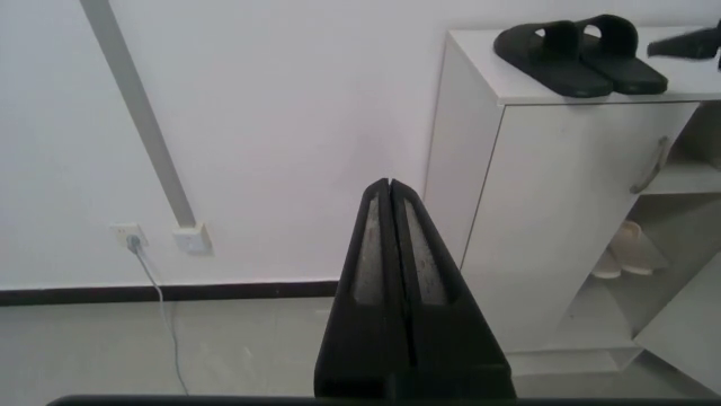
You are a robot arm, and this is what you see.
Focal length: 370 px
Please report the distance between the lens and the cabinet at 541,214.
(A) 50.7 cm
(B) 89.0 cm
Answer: (A)
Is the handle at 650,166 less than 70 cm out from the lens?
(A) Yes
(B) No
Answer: (A)
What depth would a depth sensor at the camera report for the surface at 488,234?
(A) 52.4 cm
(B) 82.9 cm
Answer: (A)
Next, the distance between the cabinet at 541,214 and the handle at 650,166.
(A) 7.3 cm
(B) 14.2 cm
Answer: (B)
